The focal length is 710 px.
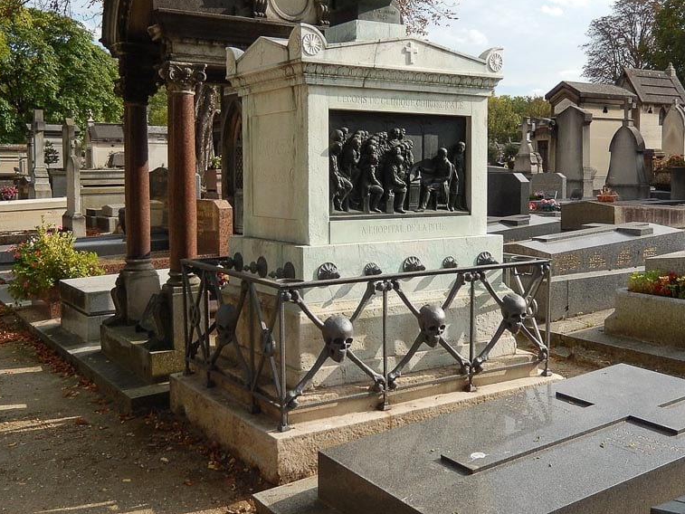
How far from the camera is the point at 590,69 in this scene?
6200 centimetres

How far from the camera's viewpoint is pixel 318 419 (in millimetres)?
4794

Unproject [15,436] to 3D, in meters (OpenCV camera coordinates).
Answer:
(-2.67, 1.47, 5.98)

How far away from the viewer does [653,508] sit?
3068 mm

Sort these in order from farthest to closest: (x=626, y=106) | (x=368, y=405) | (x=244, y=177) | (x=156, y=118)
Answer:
(x=156, y=118)
(x=626, y=106)
(x=244, y=177)
(x=368, y=405)

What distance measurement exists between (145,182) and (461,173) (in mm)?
4229

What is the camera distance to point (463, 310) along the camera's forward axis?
220 inches

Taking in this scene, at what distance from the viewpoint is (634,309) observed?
24.3ft

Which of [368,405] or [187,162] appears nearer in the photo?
[368,405]

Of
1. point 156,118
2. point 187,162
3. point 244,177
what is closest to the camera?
point 244,177

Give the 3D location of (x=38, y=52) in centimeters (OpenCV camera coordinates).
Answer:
(-1839, -1236, 4337)

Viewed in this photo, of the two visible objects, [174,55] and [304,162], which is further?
[174,55]

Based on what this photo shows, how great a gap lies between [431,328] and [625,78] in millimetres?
38251

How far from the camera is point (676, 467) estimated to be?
374 centimetres

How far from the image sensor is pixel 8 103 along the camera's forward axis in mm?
43823

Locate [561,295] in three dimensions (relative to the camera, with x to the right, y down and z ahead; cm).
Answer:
(267, 47, 862)

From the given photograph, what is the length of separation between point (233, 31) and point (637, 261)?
6311 millimetres

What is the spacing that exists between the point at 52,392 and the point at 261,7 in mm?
4350

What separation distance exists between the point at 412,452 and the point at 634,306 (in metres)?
4.43

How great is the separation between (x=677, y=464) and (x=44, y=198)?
20485 millimetres

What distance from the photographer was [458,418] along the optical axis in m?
4.40

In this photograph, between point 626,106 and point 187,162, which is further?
point 626,106

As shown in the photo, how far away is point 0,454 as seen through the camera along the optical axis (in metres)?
5.58
